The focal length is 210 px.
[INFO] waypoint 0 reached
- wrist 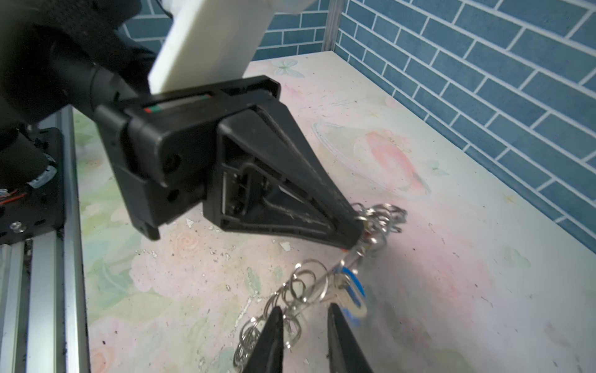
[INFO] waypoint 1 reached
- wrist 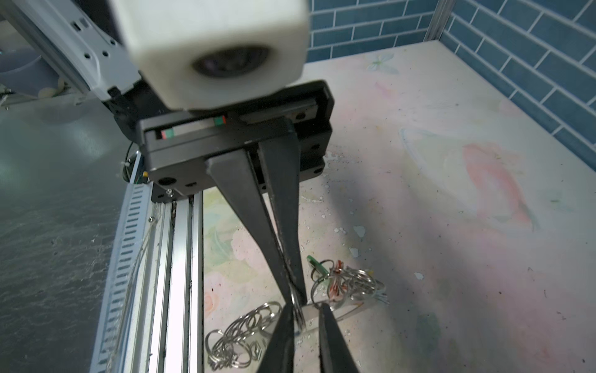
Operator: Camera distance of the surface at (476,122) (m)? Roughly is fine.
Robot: 0.46 m
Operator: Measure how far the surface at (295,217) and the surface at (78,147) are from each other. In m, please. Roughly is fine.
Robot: 0.60 m
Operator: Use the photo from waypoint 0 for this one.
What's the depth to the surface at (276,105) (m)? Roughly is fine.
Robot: 0.10 m
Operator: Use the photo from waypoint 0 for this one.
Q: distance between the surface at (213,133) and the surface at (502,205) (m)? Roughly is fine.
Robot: 0.54 m
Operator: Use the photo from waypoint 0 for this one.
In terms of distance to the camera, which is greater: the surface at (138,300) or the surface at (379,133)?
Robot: the surface at (379,133)
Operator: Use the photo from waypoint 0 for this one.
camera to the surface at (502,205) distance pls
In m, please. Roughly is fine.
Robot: 0.41 m
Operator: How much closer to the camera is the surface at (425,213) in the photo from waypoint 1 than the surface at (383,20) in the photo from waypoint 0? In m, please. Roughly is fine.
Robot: 0.23 m
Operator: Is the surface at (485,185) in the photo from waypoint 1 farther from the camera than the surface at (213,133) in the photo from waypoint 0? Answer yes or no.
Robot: yes
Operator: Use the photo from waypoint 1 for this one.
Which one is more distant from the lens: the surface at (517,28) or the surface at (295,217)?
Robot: the surface at (517,28)
